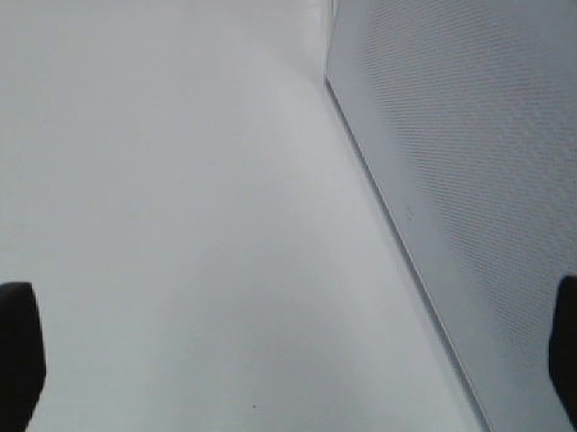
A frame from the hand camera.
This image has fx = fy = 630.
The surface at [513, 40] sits 27.2 cm from the camera.
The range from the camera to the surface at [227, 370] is 36.2 cm.
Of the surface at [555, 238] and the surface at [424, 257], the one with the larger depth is the surface at [424, 257].
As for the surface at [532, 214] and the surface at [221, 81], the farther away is the surface at [221, 81].
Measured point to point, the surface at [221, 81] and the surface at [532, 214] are 29.8 cm apart.
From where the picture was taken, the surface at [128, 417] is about 34.1 cm away.
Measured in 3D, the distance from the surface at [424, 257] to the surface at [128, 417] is 19.5 cm.
